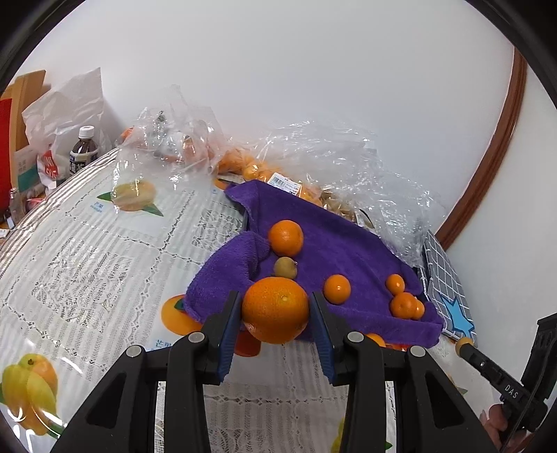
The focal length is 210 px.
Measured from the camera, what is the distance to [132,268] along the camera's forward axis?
15.2 cm

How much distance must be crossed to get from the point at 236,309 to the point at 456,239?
0.842m

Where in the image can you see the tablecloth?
[87, 265]

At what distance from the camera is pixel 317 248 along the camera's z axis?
30.9 centimetres

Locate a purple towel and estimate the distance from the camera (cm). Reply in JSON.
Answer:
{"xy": [341, 251], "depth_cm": 33.9}

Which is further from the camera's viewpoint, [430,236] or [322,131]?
[430,236]

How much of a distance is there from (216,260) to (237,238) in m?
0.032

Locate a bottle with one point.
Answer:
(84, 150)

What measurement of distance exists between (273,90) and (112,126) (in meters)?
0.408

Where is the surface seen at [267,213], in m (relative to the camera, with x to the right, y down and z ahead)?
(-0.012, -0.042, 0.312)

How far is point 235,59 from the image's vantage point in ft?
1.052

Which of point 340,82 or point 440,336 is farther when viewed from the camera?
point 340,82

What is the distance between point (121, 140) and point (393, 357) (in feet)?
1.493

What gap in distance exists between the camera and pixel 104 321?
0.108 meters

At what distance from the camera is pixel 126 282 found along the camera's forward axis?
14.0 cm

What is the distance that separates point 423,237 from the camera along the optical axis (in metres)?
0.399

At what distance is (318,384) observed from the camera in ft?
0.494

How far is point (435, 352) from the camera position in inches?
9.77

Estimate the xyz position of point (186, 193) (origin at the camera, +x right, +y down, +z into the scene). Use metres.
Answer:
(-0.123, -0.065, 0.270)
